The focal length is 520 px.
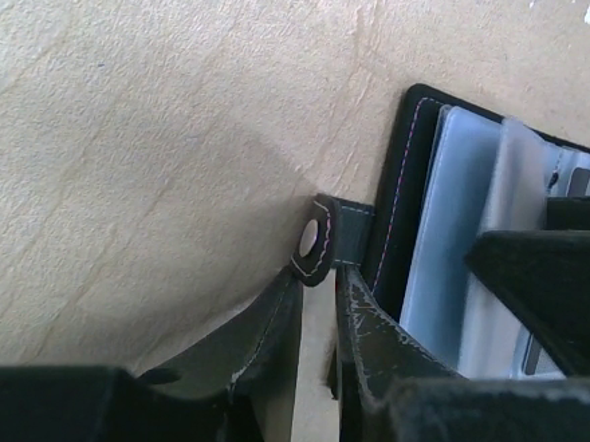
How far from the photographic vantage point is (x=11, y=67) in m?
0.116

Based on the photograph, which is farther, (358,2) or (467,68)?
(467,68)

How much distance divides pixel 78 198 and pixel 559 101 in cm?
17.2

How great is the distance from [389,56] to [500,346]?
111mm

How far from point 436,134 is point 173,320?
9.5cm

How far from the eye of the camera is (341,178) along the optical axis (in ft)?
0.518

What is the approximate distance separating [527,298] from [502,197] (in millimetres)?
40

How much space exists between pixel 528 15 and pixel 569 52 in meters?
0.027

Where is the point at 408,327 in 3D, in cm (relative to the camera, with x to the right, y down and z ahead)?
(3.6, 3.4, 16.6)

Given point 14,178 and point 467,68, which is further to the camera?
point 467,68

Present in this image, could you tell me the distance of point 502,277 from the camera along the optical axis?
14.3 centimetres

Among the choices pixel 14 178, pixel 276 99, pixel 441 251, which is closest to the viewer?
pixel 14 178

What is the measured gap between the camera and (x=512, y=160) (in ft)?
0.551

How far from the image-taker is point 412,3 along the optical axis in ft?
0.507

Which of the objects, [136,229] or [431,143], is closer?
[136,229]

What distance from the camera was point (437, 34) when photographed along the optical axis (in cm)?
16.1

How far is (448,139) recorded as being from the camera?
0.158m

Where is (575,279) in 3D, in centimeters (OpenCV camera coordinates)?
(7.1, 1.5, 12.6)

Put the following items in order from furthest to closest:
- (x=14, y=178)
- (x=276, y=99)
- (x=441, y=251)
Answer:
(x=441, y=251) > (x=276, y=99) > (x=14, y=178)

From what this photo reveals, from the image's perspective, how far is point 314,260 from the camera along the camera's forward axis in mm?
147

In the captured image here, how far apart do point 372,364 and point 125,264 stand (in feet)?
0.260

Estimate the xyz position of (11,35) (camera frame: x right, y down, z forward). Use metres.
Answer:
(-0.061, -0.040, 0.115)

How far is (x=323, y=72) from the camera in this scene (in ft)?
0.484
